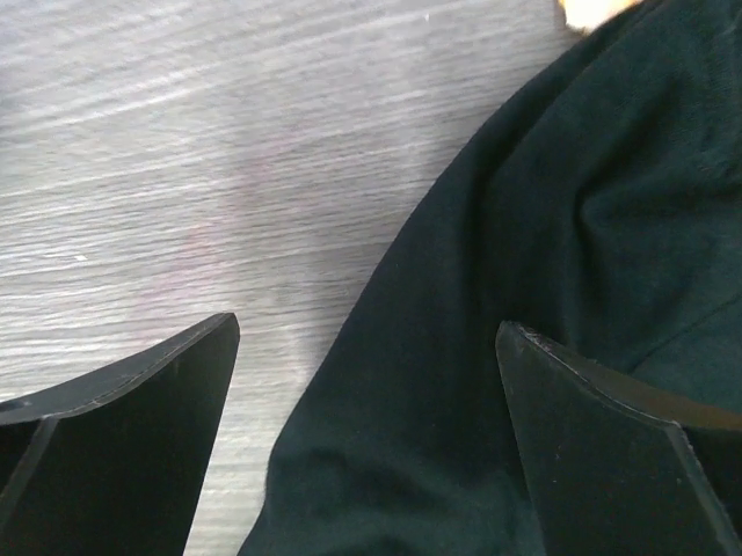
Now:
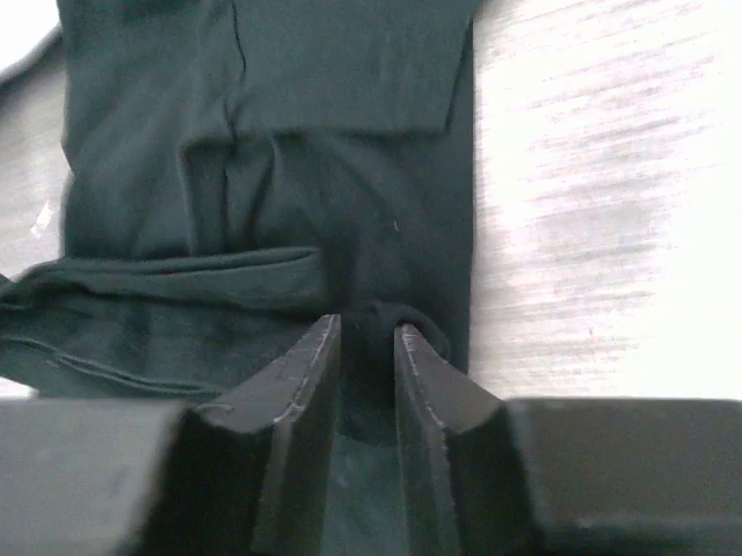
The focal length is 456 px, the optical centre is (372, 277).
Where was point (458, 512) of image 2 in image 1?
on the gripper
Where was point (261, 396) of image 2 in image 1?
on the gripper
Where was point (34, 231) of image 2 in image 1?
out of view
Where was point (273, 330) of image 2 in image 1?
out of view
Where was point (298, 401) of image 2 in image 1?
on the gripper
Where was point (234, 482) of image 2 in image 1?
on the gripper
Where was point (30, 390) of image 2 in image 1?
out of view
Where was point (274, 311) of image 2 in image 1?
out of view
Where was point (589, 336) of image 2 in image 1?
out of view
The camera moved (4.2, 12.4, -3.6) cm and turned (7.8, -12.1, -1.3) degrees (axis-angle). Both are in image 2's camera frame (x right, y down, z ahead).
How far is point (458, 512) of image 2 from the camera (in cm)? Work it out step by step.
Same point in image 1: it moves with the camera, so can't triangulate
Estimated depth ≈ 6.0 cm
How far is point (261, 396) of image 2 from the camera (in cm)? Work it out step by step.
Same point in image 1: it moves with the camera, so can't triangulate
Estimated depth ≈ 8.2 cm
